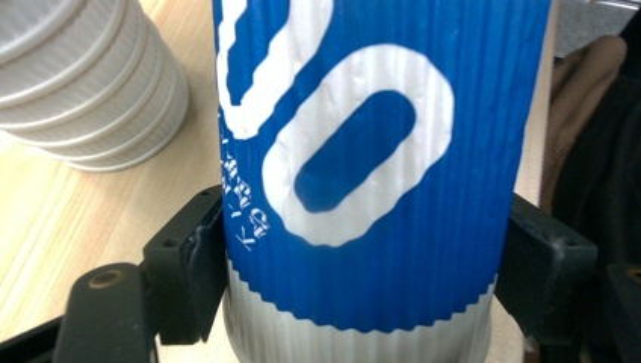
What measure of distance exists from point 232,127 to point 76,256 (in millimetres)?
145

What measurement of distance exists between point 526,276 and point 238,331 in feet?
0.20

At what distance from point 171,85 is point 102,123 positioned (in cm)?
3.8

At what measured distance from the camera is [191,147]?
0.17 meters

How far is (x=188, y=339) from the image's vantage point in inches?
2.72

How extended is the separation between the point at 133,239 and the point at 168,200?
2.4 cm

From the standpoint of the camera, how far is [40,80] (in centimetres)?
10.3

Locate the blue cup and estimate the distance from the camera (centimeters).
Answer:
(362, 165), 4.6 centimeters

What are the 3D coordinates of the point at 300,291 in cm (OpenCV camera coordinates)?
(-0.3, 1.8, 5.3)

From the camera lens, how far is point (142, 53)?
0.13 metres

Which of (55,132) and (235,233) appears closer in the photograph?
(235,233)

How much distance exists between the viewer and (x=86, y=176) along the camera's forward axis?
0.16 metres

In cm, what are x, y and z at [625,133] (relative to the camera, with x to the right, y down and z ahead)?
(20.1, -3.2, 21.5)

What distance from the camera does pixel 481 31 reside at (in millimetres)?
43

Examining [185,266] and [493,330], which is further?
[493,330]

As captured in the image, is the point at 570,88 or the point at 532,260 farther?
the point at 570,88

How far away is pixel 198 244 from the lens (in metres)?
0.07

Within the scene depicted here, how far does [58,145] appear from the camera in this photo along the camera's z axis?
0.13m
